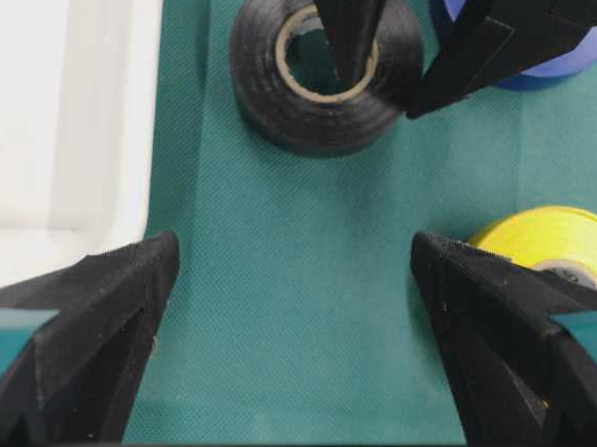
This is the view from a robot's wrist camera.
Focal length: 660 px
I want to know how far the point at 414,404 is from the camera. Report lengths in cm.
Approx. 24.3 cm

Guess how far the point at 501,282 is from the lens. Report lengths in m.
Approx. 0.117 m

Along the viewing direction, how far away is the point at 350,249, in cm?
Approx. 24.7 cm

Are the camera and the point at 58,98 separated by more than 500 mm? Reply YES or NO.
NO

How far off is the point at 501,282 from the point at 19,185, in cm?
Approx. 18.1 cm

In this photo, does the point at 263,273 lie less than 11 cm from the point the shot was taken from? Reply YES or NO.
NO

